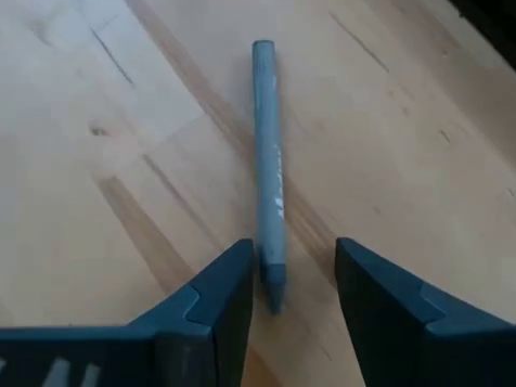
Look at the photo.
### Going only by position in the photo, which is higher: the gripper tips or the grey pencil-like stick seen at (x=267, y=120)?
The grey pencil-like stick seen at (x=267, y=120) is higher in the photo.

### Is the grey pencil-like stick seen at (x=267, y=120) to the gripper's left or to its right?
In this image, the grey pencil-like stick sits on the gripper's left.

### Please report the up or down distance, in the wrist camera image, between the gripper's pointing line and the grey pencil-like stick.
To line the gripper up with the grey pencil-like stick in its own frame, it must move 3.8 centimetres up.

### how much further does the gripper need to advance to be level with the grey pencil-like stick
Only counting the approach direction, the grey pencil-like stick is forward of the fingertip plane by 1.7 centimetres.

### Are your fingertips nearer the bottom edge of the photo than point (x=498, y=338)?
No.

